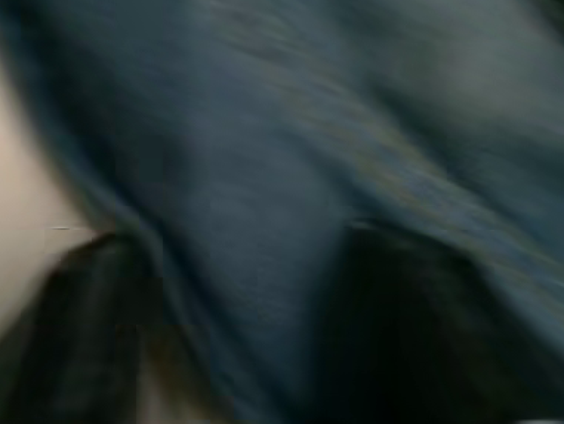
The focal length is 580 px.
From where the camera is, is the surface at (459, 346) the more distant one compared to the surface at (292, 25)? Reply YES or NO. Answer: NO.
depth from camera for the surface at (276, 252)
Measure in meters. Tell me briefly. Answer: The range from the camera to the surface at (276, 252) is 0.096 metres.
How far off is the surface at (458, 288) from whoever took this picture? Measure in meters. Tell me briefly. Answer: The camera sees the surface at (458, 288) at a depth of 0.077 metres.
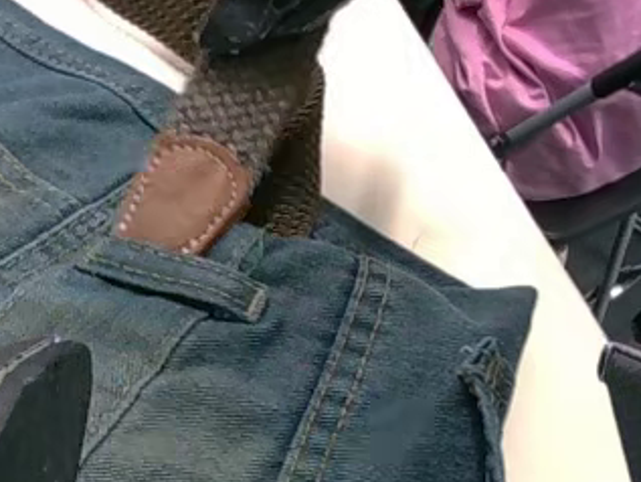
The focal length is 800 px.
From where the camera is, is the surface at (522, 227) the more distant one compared to the surface at (318, 120)? Reply YES or NO. Answer: YES.
depth from camera for the surface at (267, 389)
Measure in meters. Tell me briefly. Answer: The range from the camera to the surface at (267, 389) is 0.220 metres.
How far off is the surface at (158, 272) from whoever took this picture? Measure in meters. Tell me briefly. Answer: The camera sees the surface at (158, 272) at a depth of 0.233 metres.
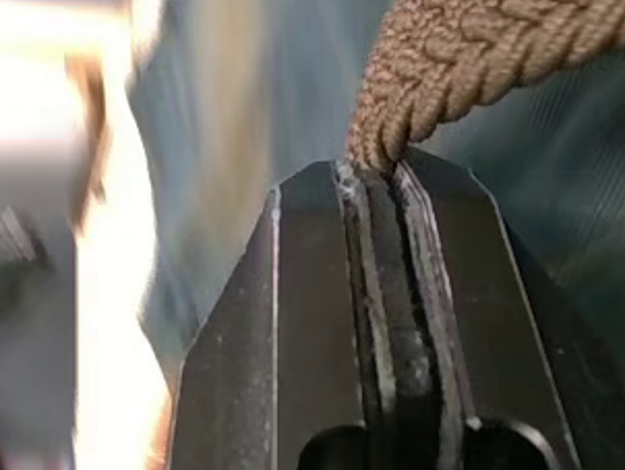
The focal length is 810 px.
From where the camera is, is the surface at (309, 11) the more distant one compared to the surface at (133, 94)? Reply YES or NO. Answer: NO.
depth from camera for the surface at (439, 34)
Measure in meters. Tell me briefly. Answer: The range from the camera to the surface at (439, 34) is 0.079 metres.
How far off is the surface at (417, 170) from whoever took this picture? Measure in meters. Tell me briefly. Answer: The camera sees the surface at (417, 170) at a depth of 0.081 metres.
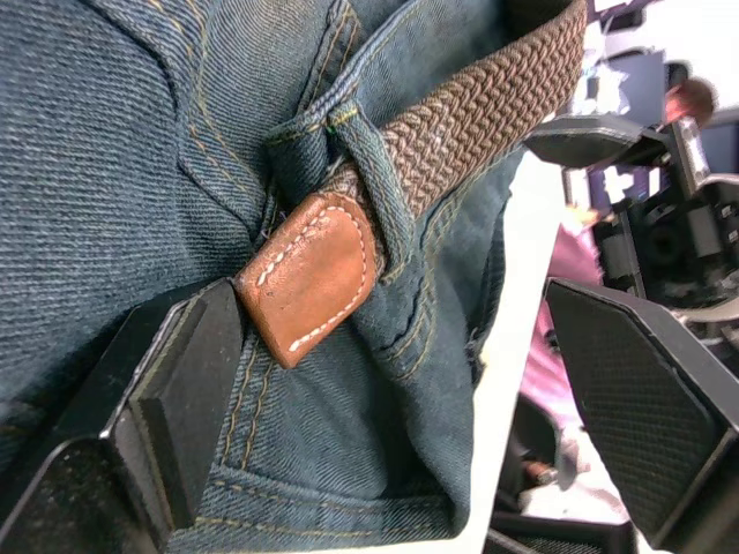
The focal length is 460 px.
From where the camera is, is the surface at (489, 20) the more distant one compared to the surface at (617, 433)? Reply YES or NO. Answer: YES.
depth from camera for the surface at (191, 169)
Measure in meters. Tell me briefly. Answer: The range from the camera to the surface at (191, 169) is 0.087 metres.
How far off is the surface at (73, 167) from whoever took this picture? Measure in meters. Tell me briefly. Answer: The camera sees the surface at (73, 167) at a depth of 0.066 metres.
